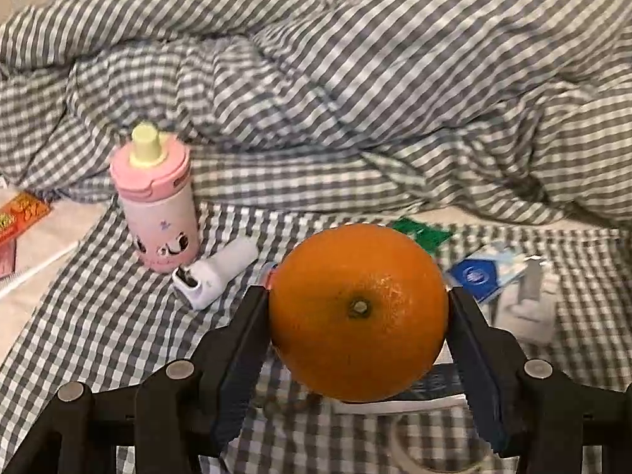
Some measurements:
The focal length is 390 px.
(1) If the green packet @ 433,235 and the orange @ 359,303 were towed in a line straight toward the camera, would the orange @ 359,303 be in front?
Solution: yes
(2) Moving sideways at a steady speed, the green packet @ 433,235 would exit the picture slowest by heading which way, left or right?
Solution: left
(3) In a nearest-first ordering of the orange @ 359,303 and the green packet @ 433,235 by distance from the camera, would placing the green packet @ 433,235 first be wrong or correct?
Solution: wrong
